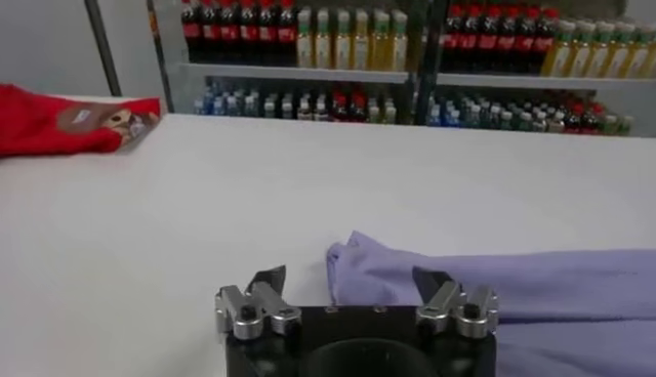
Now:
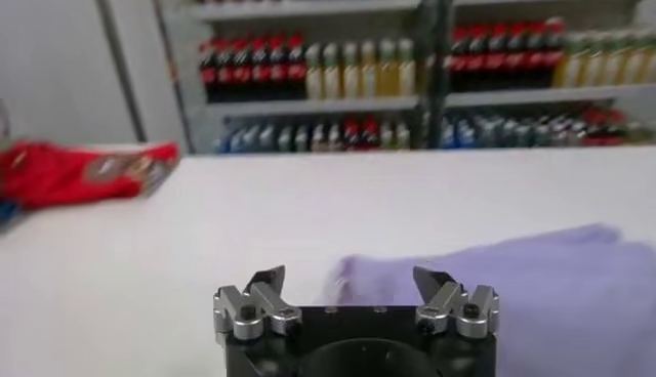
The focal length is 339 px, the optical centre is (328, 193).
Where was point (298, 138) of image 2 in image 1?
[285, 106]
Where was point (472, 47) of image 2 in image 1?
[467, 25]
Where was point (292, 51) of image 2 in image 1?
[284, 12]
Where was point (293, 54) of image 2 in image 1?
[285, 15]
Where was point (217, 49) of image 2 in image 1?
[203, 2]
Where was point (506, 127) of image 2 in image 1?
[493, 110]
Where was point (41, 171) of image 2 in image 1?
[5, 116]
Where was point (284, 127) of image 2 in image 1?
[270, 94]
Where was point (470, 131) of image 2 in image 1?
[457, 112]
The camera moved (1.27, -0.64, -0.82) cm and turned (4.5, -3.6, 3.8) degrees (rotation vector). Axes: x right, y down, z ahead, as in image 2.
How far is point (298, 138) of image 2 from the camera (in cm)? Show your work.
Match in image 1: (285, 106)
Lens distortion: small
Corrected for the turn = (285, 106) rotated by (-4.5, 3.6, -3.8) degrees = (302, 137)
Disparity in x = 302 − 298 = 4 px, too small to triangulate
Depth ≈ 142.9 cm
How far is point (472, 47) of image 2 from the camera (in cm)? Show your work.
Match in image 1: (467, 25)
Lens distortion: small
Corrected for the turn = (467, 25) rotated by (-4.5, 3.6, -3.8) degrees = (476, 44)
Disparity in x = 476 − 472 = 4 px, too small to triangulate
Depth ≈ 126.1 cm
